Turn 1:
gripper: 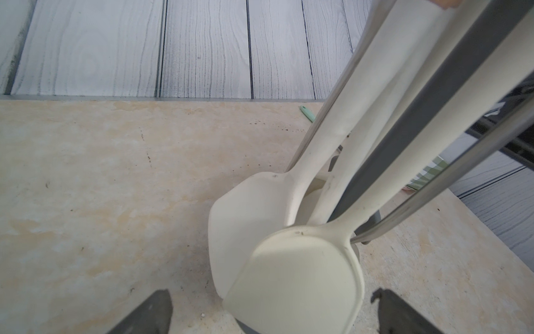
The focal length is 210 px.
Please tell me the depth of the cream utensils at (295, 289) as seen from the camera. Around 149 millimetres
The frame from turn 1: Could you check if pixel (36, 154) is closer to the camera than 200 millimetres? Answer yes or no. No
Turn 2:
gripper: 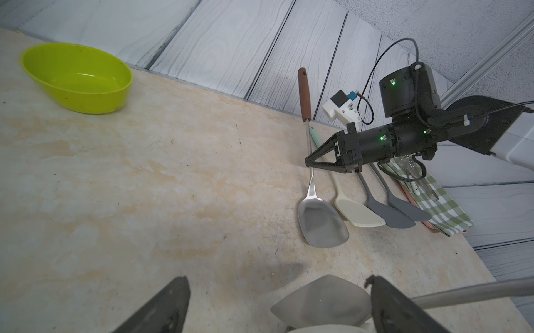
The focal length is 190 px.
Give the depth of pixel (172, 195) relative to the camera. Around 266 millimetres
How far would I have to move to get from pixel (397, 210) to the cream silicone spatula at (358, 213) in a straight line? Around 155 millimetres
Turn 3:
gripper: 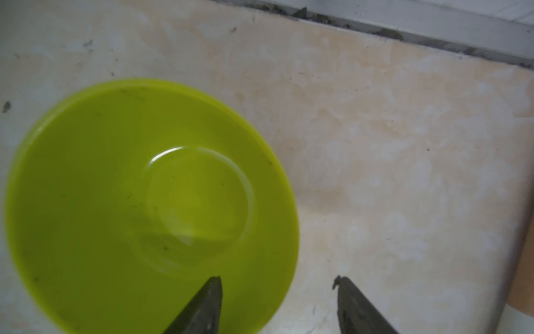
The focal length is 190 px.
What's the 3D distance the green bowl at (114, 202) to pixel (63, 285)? Around 41 millimetres
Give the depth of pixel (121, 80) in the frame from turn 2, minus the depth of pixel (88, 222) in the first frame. 50 millimetres
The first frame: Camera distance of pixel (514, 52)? Around 64 millimetres
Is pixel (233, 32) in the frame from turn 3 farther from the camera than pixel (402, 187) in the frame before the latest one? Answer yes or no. No
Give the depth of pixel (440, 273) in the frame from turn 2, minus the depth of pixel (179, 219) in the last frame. 300 millimetres
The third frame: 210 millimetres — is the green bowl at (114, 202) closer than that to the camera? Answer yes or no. Yes
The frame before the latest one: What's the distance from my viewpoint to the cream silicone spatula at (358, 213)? Around 377 millimetres
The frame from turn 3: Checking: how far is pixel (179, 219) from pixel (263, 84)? Around 102 millimetres
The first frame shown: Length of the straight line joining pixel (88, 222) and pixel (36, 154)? Around 134 millimetres
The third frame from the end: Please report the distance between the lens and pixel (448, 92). Around 79 millimetres
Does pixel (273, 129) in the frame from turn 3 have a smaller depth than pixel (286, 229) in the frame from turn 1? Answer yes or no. Yes
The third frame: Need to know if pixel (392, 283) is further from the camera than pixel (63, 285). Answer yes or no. Yes
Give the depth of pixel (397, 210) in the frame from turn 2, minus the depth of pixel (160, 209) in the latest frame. 333 millimetres
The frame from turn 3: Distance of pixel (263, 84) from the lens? Around 125 millimetres
